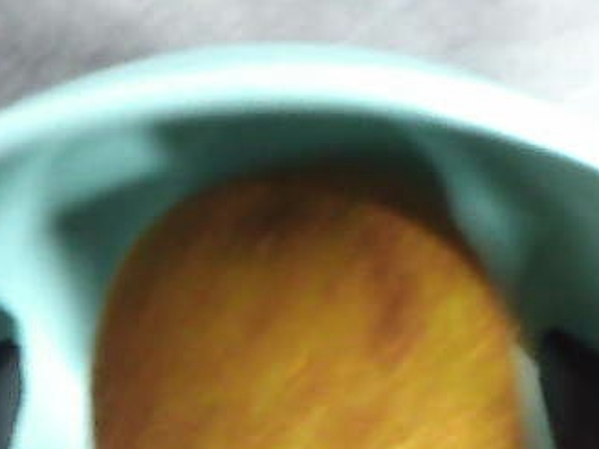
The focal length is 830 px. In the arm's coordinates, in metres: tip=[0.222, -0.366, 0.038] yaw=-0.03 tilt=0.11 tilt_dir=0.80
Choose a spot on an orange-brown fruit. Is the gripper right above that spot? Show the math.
Orange-brown fruit: at (308, 398)
Going straight down, the gripper lands at: (291, 358)
Error right in the image ~ 0.000 m
Error up in the image ~ 0.012 m (as if seen from straight overhead; perspective puts the point's pixel below the landing spot)
Image right, in the arm's axes = (cos(yaw), sin(yaw)) = (cos(-0.03), sin(-0.03)) = (1.000, -0.030)
Image up, in the arm's axes = (-sin(yaw), cos(yaw)) = (0.030, 1.000)
Move = error right * image right + error up * image up = 0.000 * (1.000, -0.030) + 0.012 * (0.030, 1.000) = (0.000, 0.012) m
Target = tip + move = (0.222, -0.366) + (0.000, 0.012) = (0.222, -0.354) m
Distance to move = sqrt(0.000**2 + 0.012**2) = 0.012 m
Lined up (within 0.02 m)? 0.012 < 0.02, so yes
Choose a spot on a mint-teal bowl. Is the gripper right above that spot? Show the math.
Mint-teal bowl: at (237, 94)
Going straight down, the gripper lands at: (291, 358)
Error right in the image ~ -0.007 m
Error up in the image ~ 0.048 m
Image right, in the arm's axes = (cos(yaw), sin(yaw)) = (cos(-0.03), sin(-0.03)) = (1.000, -0.030)
Image up, in the arm's axes = (-sin(yaw), cos(yaw)) = (0.030, 1.000)
Move = error right * image right + error up * image up = -0.007 * (1.000, -0.030) + 0.048 * (0.030, 1.000) = (-0.006, 0.048) m
Target = tip + move = (0.222, -0.366) + (-0.006, 0.048) = (0.216, -0.318) m
Distance to move = sqrt((-0.006)**2 + 0.048**2) = 0.048 m
Lined up (within 0.02 m)? 0.048 >= 0.02, so no
